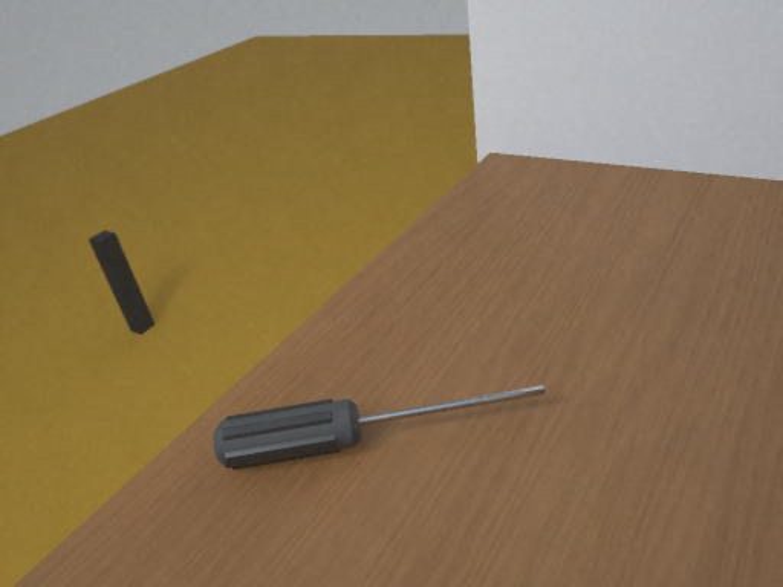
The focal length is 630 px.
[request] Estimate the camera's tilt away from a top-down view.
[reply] 56 deg
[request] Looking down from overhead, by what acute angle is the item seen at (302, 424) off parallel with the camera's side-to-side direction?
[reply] 6 deg
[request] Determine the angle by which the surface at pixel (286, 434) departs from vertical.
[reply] 36 deg
